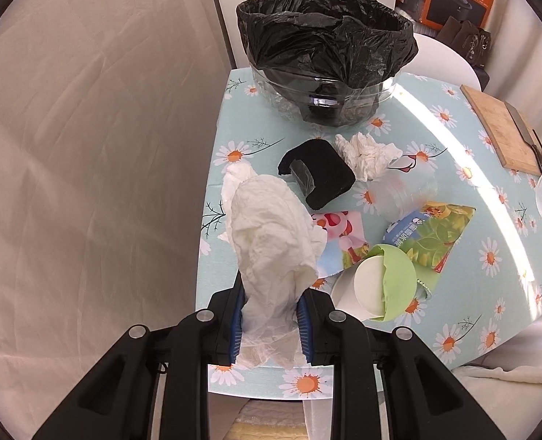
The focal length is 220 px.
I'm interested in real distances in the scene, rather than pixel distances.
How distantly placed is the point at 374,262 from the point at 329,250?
62 millimetres

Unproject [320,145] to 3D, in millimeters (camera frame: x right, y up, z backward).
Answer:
(62, 92, -264)

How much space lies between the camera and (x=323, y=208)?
285 millimetres

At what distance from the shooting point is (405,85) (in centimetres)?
35.9

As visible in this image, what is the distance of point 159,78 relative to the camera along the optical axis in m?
0.46

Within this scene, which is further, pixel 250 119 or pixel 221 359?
pixel 250 119

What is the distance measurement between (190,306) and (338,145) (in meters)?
0.62

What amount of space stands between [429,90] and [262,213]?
535mm

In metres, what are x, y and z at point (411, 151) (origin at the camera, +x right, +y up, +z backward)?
(0.229, 0.111, -0.302)

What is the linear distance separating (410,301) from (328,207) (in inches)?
6.44

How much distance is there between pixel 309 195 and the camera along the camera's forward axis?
25.3cm

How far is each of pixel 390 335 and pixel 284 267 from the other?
50 mm

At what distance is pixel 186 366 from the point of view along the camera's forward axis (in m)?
0.05

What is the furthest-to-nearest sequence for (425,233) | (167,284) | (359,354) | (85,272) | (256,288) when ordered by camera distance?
1. (167,284)
2. (85,272)
3. (425,233)
4. (256,288)
5. (359,354)

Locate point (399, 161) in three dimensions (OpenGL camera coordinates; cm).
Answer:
(15.8, 7.1, -23.8)

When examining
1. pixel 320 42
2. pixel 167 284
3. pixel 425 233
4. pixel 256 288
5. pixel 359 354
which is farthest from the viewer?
pixel 167 284

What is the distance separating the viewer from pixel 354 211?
0.918ft

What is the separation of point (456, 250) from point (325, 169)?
0.760 feet

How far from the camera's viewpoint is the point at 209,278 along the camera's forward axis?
10.65 inches

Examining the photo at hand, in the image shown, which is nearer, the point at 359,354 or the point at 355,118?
the point at 359,354

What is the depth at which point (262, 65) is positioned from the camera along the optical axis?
21.8 cm

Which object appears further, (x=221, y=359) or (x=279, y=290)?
(x=279, y=290)

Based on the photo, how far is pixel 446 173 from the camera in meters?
0.28
